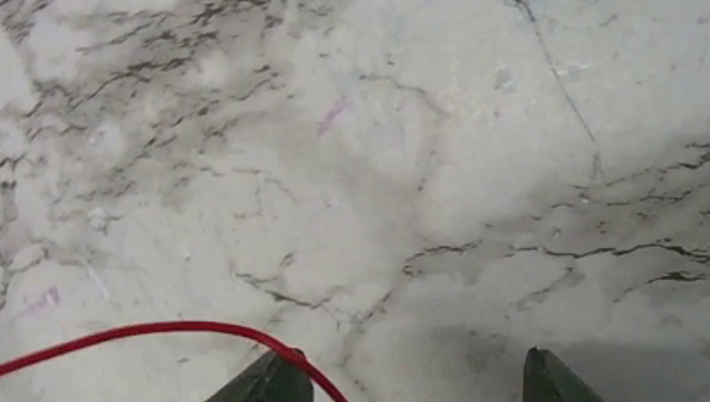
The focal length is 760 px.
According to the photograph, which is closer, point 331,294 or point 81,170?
point 331,294

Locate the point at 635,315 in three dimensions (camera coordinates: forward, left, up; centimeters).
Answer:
(14.1, -5.5, -2.2)

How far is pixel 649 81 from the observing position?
0.449ft

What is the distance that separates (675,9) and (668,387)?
71mm

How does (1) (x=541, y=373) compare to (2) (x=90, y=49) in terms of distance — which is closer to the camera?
(1) (x=541, y=373)

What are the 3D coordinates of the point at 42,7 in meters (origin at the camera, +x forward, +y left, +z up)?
(0.223, 0.084, 0.052)

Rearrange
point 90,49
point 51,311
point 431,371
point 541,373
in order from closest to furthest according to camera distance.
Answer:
point 541,373, point 431,371, point 90,49, point 51,311

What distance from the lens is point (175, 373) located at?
0.210 meters

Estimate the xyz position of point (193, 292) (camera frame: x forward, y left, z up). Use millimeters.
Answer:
(203, 42, -24)

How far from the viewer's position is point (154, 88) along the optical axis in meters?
0.203

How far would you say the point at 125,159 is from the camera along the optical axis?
21.2 centimetres

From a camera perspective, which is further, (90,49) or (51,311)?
(51,311)

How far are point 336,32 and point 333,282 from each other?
0.185ft

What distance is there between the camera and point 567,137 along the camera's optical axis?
146 millimetres

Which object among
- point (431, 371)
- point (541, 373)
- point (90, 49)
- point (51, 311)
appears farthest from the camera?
point (51, 311)

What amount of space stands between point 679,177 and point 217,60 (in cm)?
11.2

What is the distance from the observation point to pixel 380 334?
6.82 inches

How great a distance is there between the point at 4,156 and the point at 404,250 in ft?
0.448

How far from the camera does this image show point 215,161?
0.195 meters

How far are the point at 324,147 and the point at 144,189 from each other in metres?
0.059

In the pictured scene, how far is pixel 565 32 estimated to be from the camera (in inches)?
5.70

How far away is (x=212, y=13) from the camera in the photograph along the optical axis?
0.191m

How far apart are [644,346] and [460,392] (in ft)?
0.139
